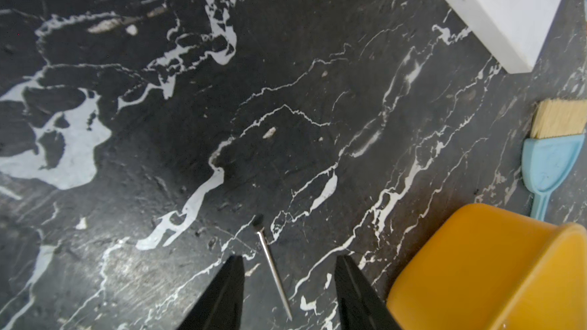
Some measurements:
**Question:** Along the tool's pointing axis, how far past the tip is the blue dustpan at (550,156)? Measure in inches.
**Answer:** Still 5.8 inches.

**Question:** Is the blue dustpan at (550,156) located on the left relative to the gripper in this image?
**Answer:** No

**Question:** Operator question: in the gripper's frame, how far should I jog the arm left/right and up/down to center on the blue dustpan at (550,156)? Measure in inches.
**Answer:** It's 11.2 inches to the right and 1.4 inches down in the gripper's frame.

